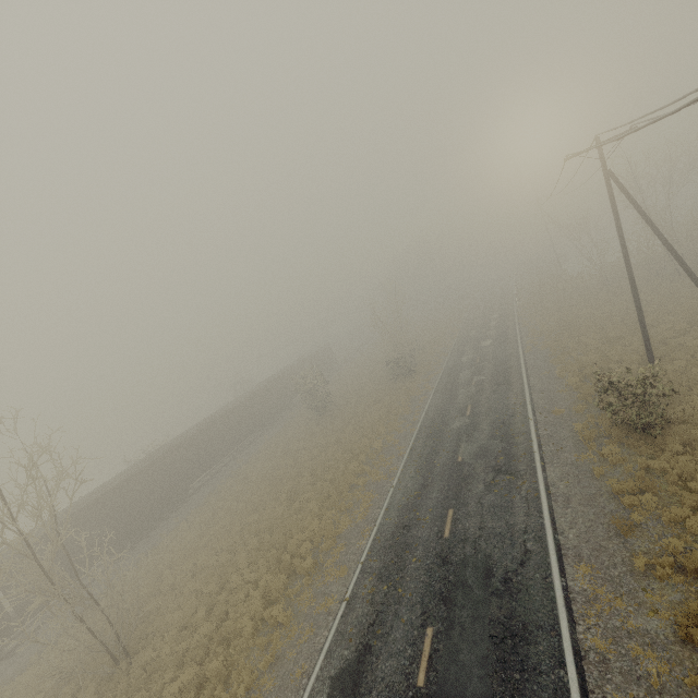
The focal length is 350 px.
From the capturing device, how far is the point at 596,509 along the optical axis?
12.2m

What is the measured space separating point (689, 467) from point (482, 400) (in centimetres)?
1210

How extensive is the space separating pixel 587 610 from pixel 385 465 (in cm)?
1300

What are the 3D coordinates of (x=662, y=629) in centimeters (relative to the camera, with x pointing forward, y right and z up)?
(830, 746, -668)

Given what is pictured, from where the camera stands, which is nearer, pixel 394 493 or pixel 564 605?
pixel 564 605

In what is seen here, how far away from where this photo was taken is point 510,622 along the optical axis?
31.9 feet

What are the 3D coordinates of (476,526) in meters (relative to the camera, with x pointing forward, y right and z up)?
(13.48, 4.91, -6.84)

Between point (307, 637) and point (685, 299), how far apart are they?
3096 cm

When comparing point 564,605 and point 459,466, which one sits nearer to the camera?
point 564,605

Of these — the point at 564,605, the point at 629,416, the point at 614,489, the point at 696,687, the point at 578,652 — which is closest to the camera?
the point at 696,687

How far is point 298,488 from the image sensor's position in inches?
923

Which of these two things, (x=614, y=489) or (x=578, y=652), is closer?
(x=578, y=652)

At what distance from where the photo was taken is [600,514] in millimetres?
11930

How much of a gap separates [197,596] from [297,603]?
23.2 ft

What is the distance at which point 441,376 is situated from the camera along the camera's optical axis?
1277 inches

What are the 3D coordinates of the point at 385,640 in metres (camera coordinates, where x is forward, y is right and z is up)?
(10.77, 1.13, -9.00)

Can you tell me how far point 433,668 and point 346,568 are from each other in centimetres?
565

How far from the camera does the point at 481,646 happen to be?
31.0ft

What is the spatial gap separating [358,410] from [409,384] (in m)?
5.65

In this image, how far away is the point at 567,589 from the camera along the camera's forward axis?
395 inches

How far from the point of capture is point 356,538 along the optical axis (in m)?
16.4

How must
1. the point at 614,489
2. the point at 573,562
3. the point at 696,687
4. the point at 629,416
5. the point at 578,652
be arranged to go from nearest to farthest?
the point at 696,687 < the point at 578,652 < the point at 573,562 < the point at 614,489 < the point at 629,416
